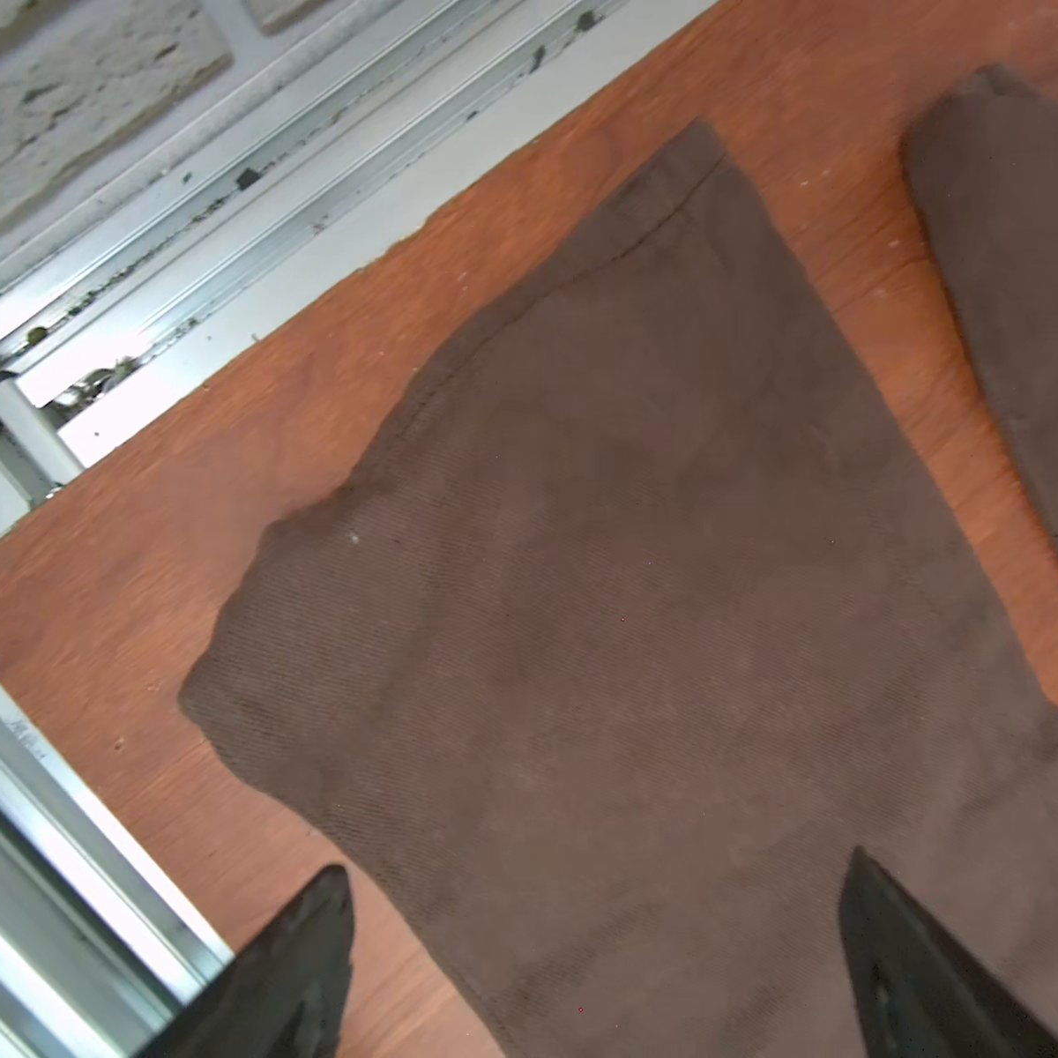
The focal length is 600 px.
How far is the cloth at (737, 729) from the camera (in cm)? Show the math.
Actual size ~ 22.4 cm
Endpoints: (415, 927), (984, 578)
Size in pixels = sqrt((984 - 415)**2 + (927 - 578)**2) = 668 px
Depth = focal length * actual size / size in pixels = 600 * 22.4 / 668 = 20.1 cm
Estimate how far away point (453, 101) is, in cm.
20.3
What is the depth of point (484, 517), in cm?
18.7
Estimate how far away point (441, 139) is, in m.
0.20
